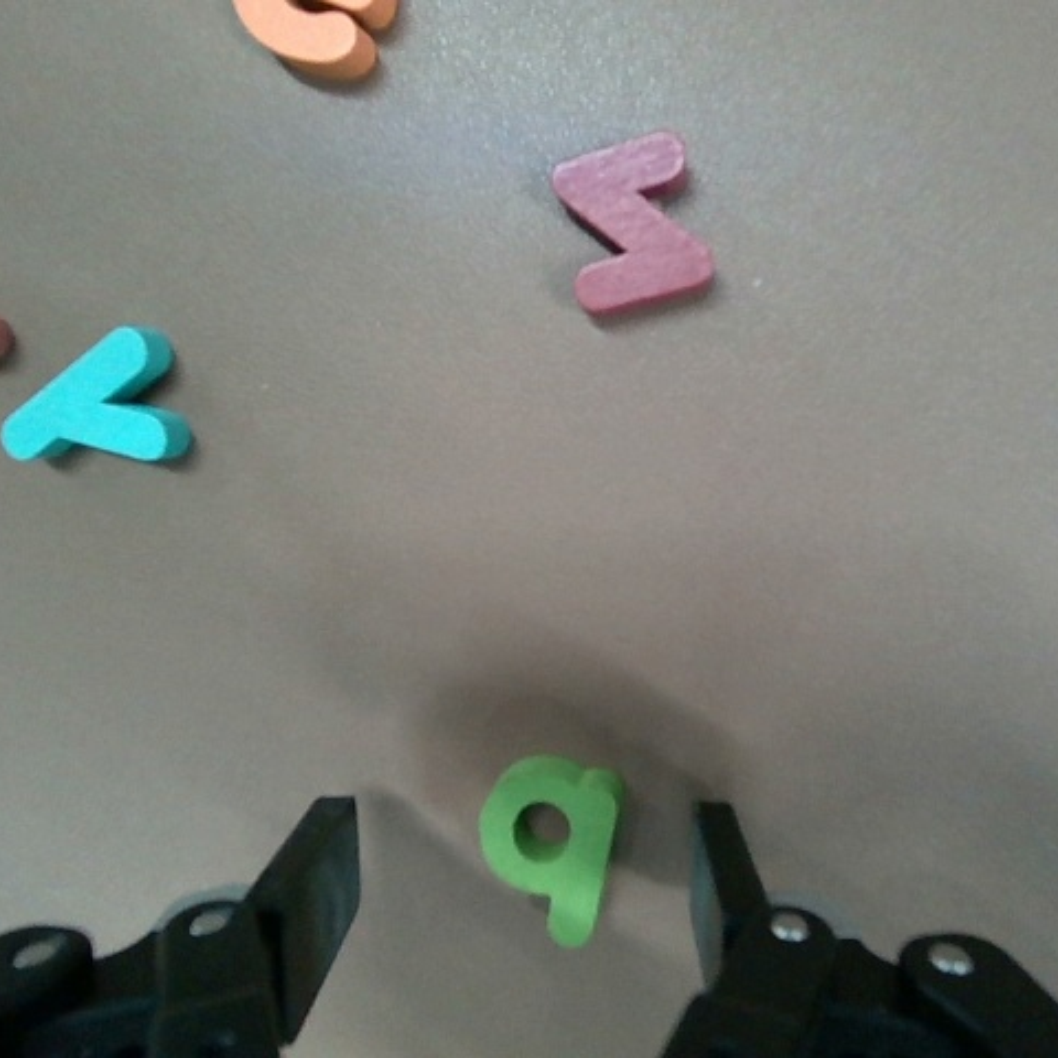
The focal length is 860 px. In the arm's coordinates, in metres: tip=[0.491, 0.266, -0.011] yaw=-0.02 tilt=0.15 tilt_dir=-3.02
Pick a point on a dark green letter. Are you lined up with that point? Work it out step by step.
Dark green letter: at (552, 836)
Where the gripper would land: (529, 842)
Offset right in the picture ≈ 0.005 m
Offset up in the picture ≈ 0.003 m
Picture right, in the arm's axes = (cos(yaw), sin(yaw)) = (cos(-0.02), sin(-0.02)) = (1.000, -0.020)
Picture up, in the arm's axes = (-sin(yaw), cos(yaw)) = (0.020, 1.000)
Move = offset right × picture right + offset up × picture up = 0.005 × (1.000, -0.020) + 0.003 × (0.020, 1.000) = (0.005, 0.003) m
New position = tip + move = (0.491, 0.266) + (0.005, 0.003) = (0.496, 0.269) m
Length of the move = √(0.005² + 0.003²) = 0.006 m
Lined up (within 0.02 m)? 0.006 < 0.02, so yes
